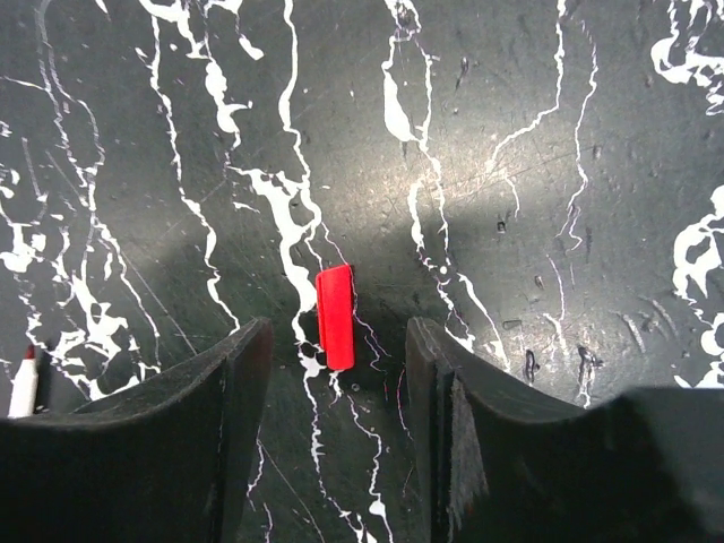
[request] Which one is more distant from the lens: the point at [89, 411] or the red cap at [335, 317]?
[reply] red cap at [335, 317]
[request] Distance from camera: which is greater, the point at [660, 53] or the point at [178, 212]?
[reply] point at [178, 212]
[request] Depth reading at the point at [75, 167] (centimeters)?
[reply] 19.3
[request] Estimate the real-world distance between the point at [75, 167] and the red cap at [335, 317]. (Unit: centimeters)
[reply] 13.3
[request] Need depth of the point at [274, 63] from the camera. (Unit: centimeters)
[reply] 17.7
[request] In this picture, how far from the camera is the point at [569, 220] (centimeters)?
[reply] 16.9
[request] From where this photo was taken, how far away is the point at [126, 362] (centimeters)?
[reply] 20.1
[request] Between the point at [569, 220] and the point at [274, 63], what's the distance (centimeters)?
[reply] 13.1
